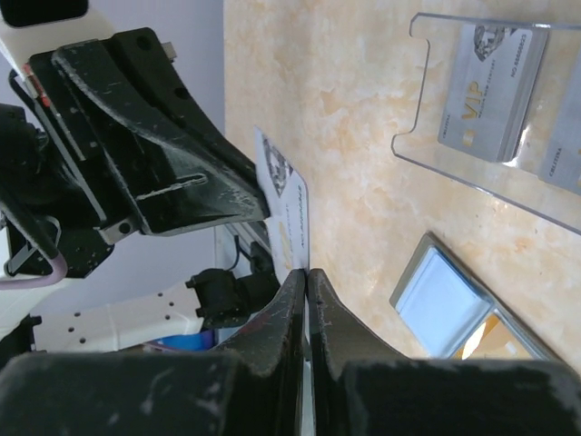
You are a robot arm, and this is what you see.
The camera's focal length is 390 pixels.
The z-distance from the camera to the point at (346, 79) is 0.414 meters.
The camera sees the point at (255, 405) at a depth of 0.047 meters.
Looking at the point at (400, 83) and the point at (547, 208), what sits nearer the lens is the point at (547, 208).
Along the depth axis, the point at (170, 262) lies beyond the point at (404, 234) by 0.534 meters.
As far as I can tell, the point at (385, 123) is 0.375 meters from the camera.
